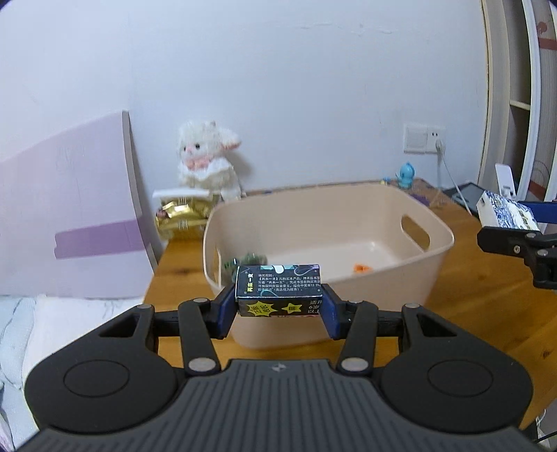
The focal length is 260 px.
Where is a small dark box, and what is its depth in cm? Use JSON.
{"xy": [279, 290], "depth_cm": 13.1}
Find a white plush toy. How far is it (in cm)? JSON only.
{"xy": [209, 160], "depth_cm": 56.2}
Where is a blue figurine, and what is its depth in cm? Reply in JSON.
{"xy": [406, 175], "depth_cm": 67.5}
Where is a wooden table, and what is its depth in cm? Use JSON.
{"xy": [487, 306], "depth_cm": 29.4}
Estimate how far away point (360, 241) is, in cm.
45.4
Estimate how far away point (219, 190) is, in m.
0.579
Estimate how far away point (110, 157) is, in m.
0.550
